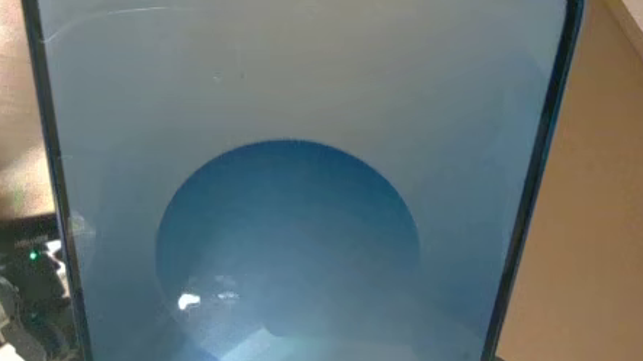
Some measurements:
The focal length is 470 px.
What is the depth value of point (121, 123) in millimetres?
Answer:
It's roughly 70 millimetres from the lens.
What is the depth value of point (58, 22) in millimetres?
Answer:
It's roughly 66 millimetres from the lens.
What is the depth value of point (192, 193) in millimetres?
Answer:
It's roughly 74 millimetres from the lens.
What is the depth value of point (540, 234) in millimetres?
Answer:
It's roughly 808 millimetres from the lens.
What is the depth value of point (111, 89) in millimetres?
Answer:
It's roughly 69 millimetres from the lens.
What is the depth value of point (28, 303) in millimetres?
Answer:
It's roughly 465 millimetres from the lens.
